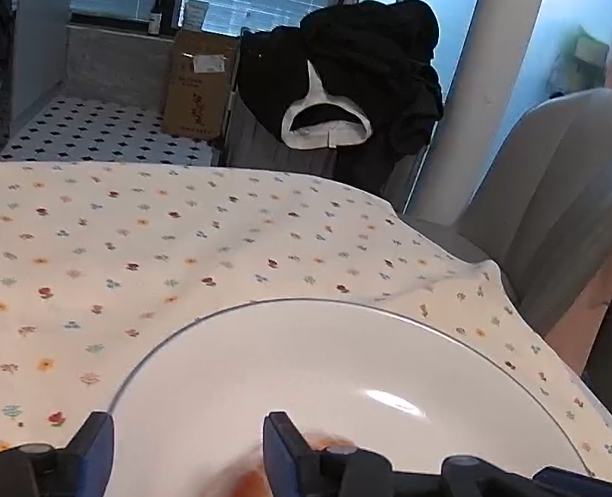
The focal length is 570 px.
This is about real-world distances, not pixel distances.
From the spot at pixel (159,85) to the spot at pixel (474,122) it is 175cm.
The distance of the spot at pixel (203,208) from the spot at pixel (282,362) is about 18cm.
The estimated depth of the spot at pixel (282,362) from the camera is 24cm.
